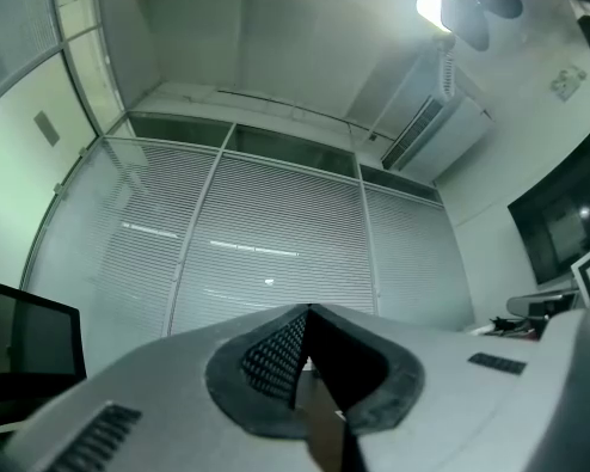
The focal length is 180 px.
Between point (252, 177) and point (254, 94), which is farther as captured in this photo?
point (254, 94)

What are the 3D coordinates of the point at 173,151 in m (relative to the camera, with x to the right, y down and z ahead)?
(-1.013, -0.669, 1.240)

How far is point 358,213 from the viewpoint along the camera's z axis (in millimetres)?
1450

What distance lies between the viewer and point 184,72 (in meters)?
1.48

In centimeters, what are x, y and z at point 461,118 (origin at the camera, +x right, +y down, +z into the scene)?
(155.9, -105.8, 106.9)

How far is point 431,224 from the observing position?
5.353 feet

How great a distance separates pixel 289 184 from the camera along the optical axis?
138.5 centimetres

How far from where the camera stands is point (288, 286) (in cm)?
109.3

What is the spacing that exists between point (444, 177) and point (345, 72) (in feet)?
5.95

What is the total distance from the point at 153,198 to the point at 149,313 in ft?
2.42

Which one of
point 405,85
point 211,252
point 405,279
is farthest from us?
point 405,85

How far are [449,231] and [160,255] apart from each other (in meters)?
2.67

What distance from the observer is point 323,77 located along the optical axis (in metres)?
1.52

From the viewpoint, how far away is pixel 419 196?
178.9 centimetres

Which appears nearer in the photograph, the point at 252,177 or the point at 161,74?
the point at 252,177

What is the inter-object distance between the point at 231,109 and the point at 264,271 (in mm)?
1708

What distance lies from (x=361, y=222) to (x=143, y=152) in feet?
6.29

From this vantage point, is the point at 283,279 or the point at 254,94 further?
the point at 254,94

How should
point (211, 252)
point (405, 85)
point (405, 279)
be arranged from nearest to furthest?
1. point (211, 252)
2. point (405, 279)
3. point (405, 85)

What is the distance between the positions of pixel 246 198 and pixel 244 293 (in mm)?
637

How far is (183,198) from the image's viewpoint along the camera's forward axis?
3.681ft

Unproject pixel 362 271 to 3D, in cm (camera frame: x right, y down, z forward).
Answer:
(48.3, 26.7, 125.1)

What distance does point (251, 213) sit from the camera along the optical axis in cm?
121.3
